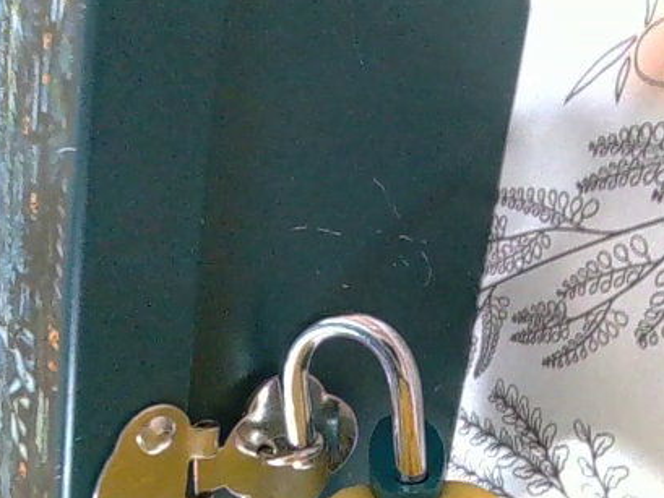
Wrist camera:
[request] How long would a straight line from the box seen at (x=302, y=103) to pixel (x=481, y=130) be, in meters? Roughly is fine. Tell me briefly.
[reply] Looks like 0.04 metres.
[request] How far back from the lens is the box seen at (x=302, y=103), in meters? Roughly is fine. Tell me briefly.
[reply] It's 0.08 metres away.
[request] Depth of the hasp seen at (x=213, y=476) from the viewer, in meters? Roughly is fine. Tell me briefly.
[reply] Roughly 0.09 metres.
[request] So is the padlock seen at (x=406, y=455) further from the camera than 0.2 metres, would you say? True or false?
[reply] false
[request] From the camera, how far is pixel (x=645, y=477), in meters? Roughly is fine. Tell me briefly.
[reply] It's roughly 0.09 metres from the lens.
[request] Checking: how far is pixel (x=185, y=292) from my camera right now, in meters? Roughly is fine. Tell me briefly.
[reply] I'd estimate 0.08 metres.
[request] Which of the two, pixel (x=145, y=365) or pixel (x=481, y=130), is further from the camera? Tell me briefly.
[reply] Probably pixel (x=481, y=130).
[request] What's the 3D distance the hasp seen at (x=213, y=476) to the padlock seen at (x=406, y=455), in meters? Roughly is fine. Tell me briefly.
[reply] That's roughly 0.03 metres.
